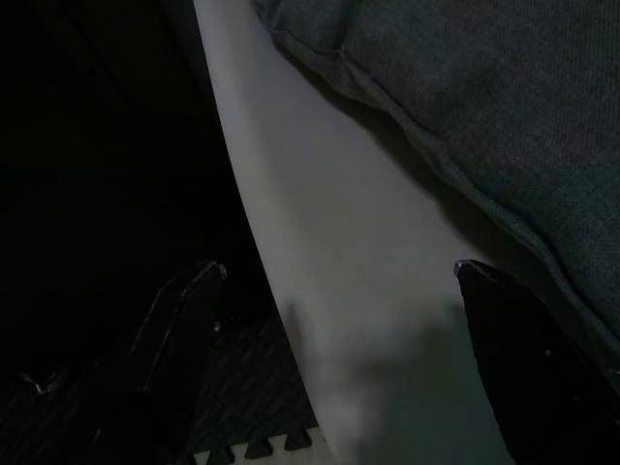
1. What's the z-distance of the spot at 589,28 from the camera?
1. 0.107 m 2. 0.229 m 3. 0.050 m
1. 0.107 m
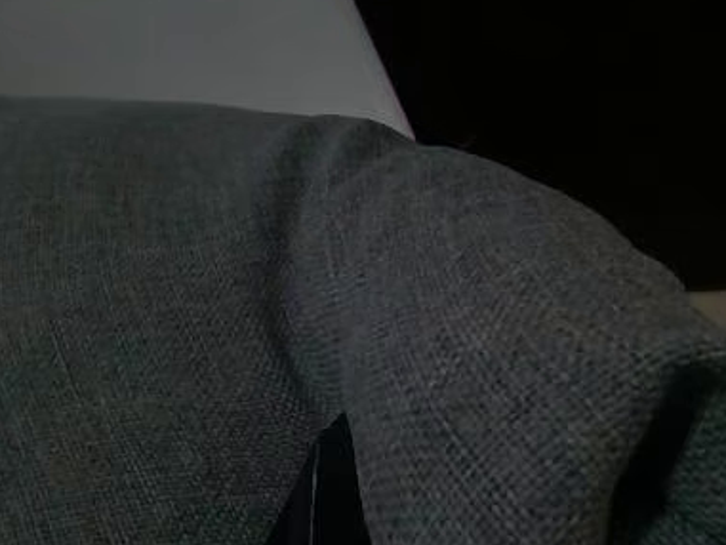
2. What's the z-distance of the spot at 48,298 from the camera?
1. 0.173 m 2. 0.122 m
2. 0.122 m
